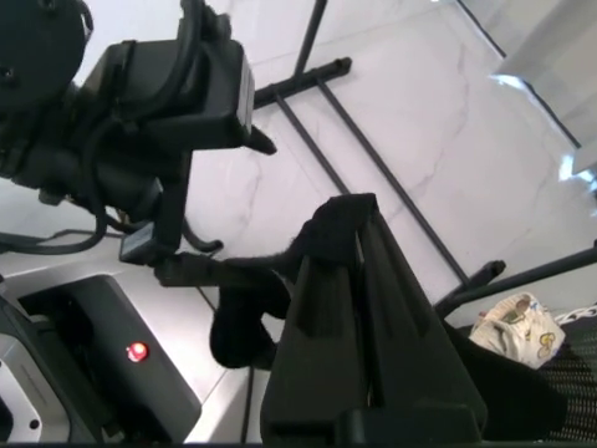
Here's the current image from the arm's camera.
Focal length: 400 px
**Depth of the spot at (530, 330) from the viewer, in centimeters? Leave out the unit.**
47.9

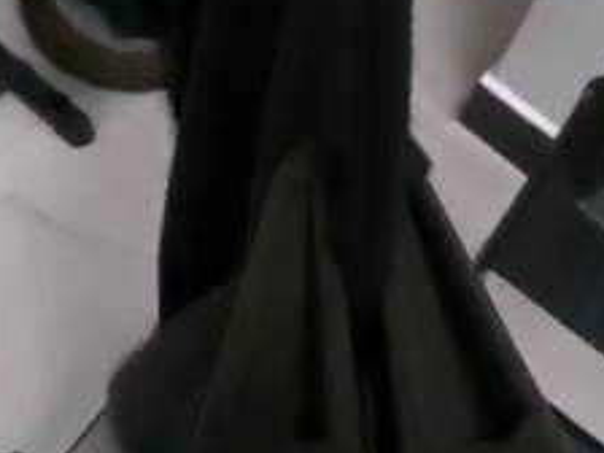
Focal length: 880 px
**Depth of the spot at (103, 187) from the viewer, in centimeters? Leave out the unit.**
110.9

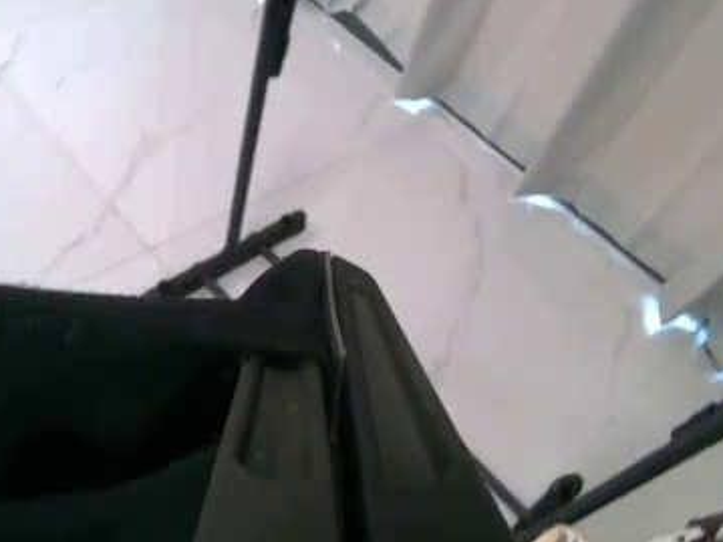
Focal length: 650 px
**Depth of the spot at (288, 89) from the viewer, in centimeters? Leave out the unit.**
166.7

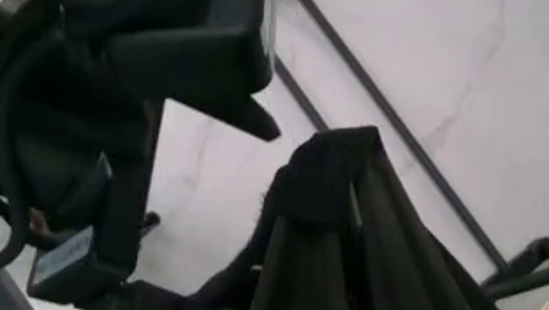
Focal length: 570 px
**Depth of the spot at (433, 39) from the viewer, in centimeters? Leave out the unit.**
122.7

